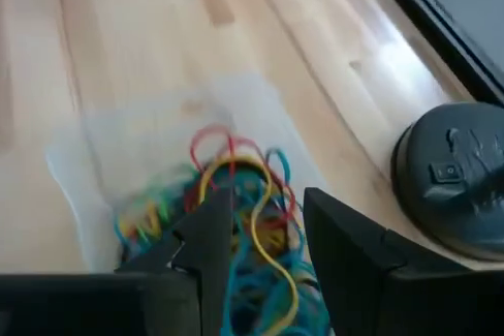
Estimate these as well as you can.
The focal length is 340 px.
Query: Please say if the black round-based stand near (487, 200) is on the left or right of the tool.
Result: I'm going with right.
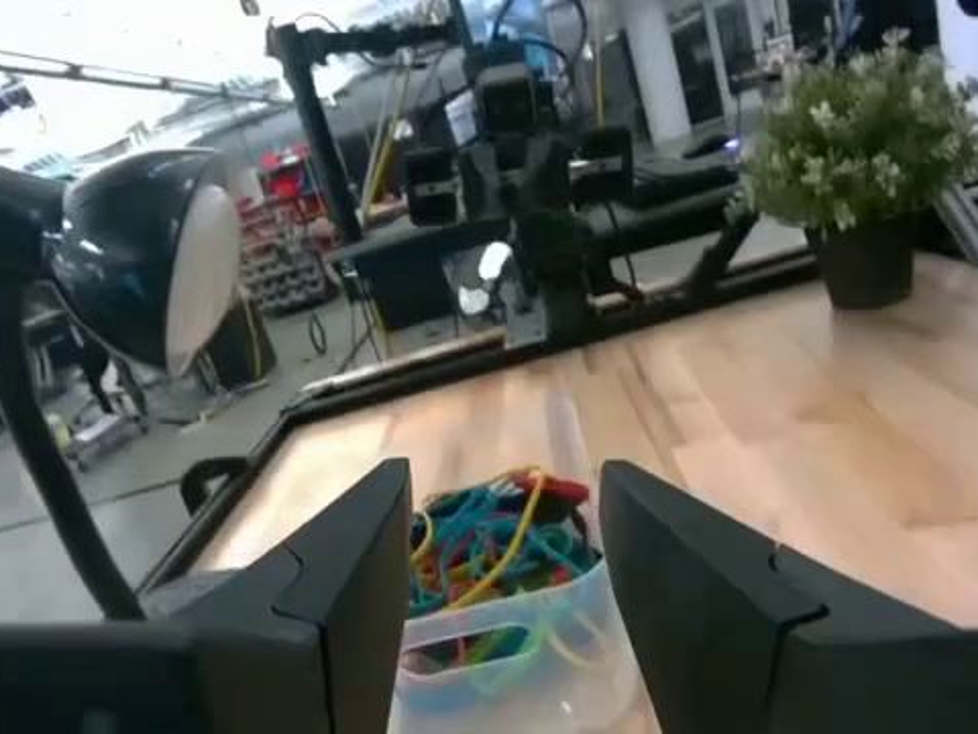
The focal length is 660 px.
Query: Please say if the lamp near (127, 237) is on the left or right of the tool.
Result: I'm going with left.
